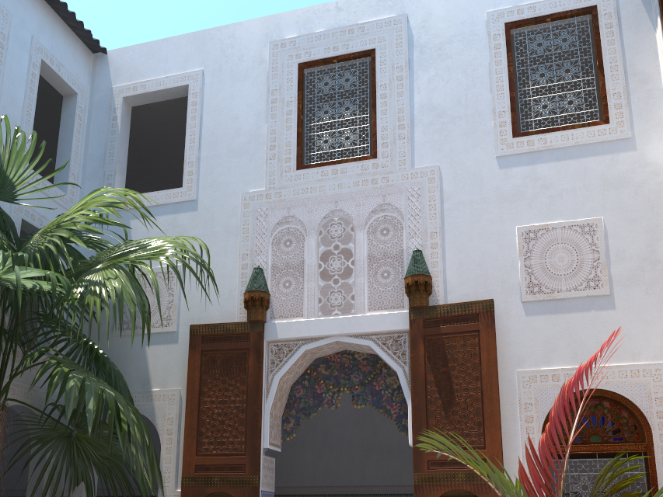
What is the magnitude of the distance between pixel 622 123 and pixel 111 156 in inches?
160

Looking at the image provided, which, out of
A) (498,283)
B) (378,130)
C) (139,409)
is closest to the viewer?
(498,283)

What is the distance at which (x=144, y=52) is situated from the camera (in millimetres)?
6421

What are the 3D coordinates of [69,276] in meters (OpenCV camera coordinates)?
(-1.96, 0.21, 5.08)

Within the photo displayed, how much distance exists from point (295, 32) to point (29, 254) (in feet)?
10.0

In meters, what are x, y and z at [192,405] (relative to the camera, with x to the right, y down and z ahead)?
(-1.02, 1.14, 4.84)

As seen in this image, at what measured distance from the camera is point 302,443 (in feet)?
24.4

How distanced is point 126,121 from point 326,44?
6.26ft

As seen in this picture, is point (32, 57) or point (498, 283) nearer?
point (498, 283)

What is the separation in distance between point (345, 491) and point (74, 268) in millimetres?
4013

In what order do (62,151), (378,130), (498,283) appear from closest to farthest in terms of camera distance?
(498,283)
(378,130)
(62,151)

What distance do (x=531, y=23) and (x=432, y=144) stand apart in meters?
1.17

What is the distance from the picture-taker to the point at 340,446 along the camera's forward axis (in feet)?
24.0

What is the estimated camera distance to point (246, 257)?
5322 mm

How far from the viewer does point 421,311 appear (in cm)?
469

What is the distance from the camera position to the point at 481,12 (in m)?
5.58

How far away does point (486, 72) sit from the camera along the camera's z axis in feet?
17.6

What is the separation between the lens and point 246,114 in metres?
5.85

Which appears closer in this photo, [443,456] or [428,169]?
[443,456]

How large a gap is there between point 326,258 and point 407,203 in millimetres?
719

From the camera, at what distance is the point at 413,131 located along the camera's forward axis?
5.35m

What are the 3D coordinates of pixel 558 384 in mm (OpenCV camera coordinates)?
(1462, 873, 4329)

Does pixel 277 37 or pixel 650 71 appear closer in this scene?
pixel 650 71
